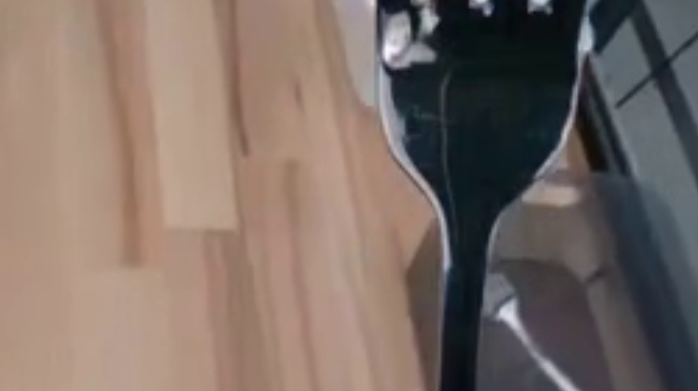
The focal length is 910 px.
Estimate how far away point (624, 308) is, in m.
0.57
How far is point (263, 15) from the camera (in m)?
0.59
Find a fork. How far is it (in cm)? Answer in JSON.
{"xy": [478, 60], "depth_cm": 9.3}
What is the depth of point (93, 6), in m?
0.54
